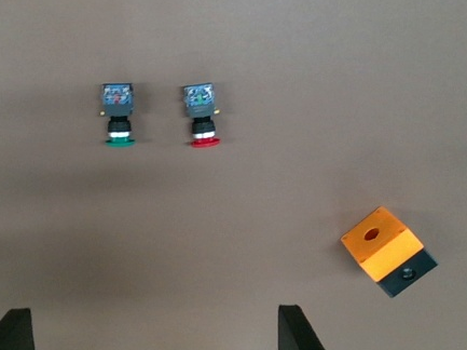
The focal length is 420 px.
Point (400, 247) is 3 inches above the work surface.
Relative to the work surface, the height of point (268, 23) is 0 inches.
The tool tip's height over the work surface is 16 inches.
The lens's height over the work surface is 21 inches.
